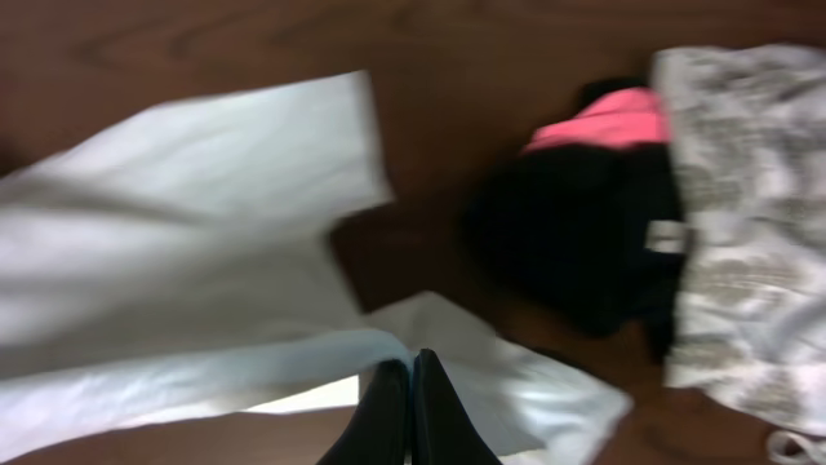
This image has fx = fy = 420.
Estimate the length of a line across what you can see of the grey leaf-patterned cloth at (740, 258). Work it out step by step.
Actual span ≈ 34.5 cm
Edges: (740, 51), (740, 410)
Span in pixels = 410 − 51 = 359 px
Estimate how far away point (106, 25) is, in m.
0.446
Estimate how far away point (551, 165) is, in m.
0.360
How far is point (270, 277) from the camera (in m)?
0.369
